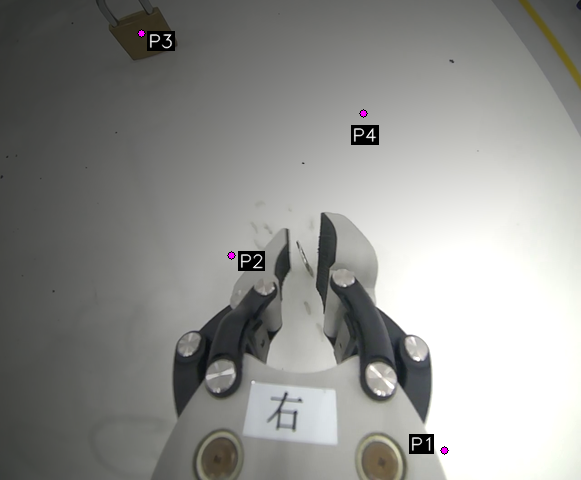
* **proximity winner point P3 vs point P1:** point P1
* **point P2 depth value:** 151 mm
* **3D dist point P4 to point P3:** 199 mm
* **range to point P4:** 165 mm
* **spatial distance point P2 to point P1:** 187 mm
